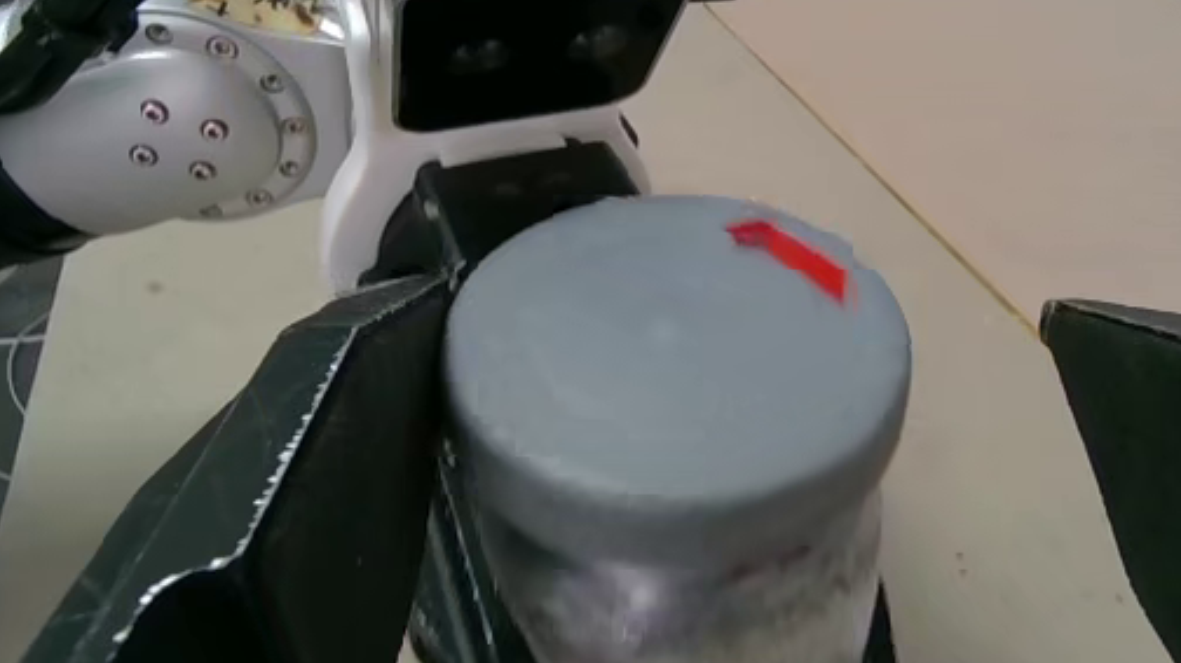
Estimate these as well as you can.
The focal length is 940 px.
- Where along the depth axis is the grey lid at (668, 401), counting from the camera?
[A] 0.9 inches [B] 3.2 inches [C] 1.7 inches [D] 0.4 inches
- [B] 3.2 inches
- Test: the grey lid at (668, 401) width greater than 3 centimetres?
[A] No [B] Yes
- [B] Yes
